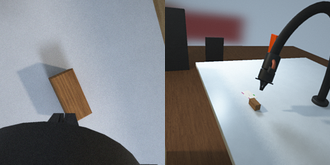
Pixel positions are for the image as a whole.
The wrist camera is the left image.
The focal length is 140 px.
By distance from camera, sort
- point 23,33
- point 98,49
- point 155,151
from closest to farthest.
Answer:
1. point 23,33
2. point 98,49
3. point 155,151

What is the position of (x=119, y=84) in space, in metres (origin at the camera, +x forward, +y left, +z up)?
(0.224, -0.059, -0.003)

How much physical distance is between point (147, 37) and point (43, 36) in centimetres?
16.9

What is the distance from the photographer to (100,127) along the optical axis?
8.53 inches

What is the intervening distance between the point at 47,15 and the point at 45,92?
104 mm

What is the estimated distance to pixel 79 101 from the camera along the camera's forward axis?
0.17 metres

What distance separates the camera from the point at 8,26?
0.566 feet

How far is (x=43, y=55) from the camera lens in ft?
0.61

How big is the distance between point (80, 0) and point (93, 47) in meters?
0.07

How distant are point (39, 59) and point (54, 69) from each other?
0.02 meters

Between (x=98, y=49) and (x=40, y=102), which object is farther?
(x=98, y=49)

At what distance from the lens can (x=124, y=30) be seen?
0.729 feet

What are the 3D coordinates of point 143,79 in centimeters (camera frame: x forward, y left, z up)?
(23.7, -10.2, 0.4)

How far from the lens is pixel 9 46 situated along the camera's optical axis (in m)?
0.17

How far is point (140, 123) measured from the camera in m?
0.24

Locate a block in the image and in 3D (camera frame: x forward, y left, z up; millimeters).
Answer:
(70, 94), at (167, 14, -14)

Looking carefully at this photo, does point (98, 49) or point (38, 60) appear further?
point (98, 49)

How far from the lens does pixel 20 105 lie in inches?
7.11
